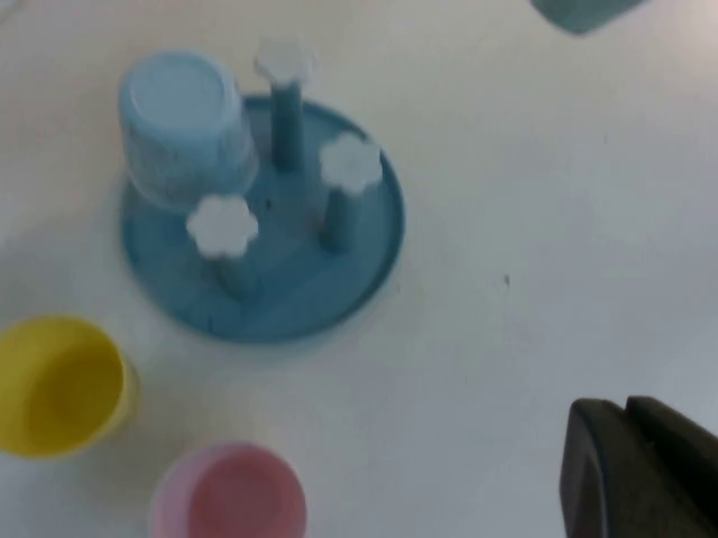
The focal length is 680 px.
Please report the distance between the lens and the point at column 140, row 124.
~0.340 meters.

How far does the point at column 187, row 389 lie from the point of view of this shot?
~0.442 meters.

how far between the point at column 187, row 389 and the point at column 140, row 124
~0.181 meters.

How far is the point at column 638, row 462 from where the picture was taken?
~0.088 meters.

Could you check if the point at column 546, row 46 is closer to the camera than 1.3 meters?
Yes.

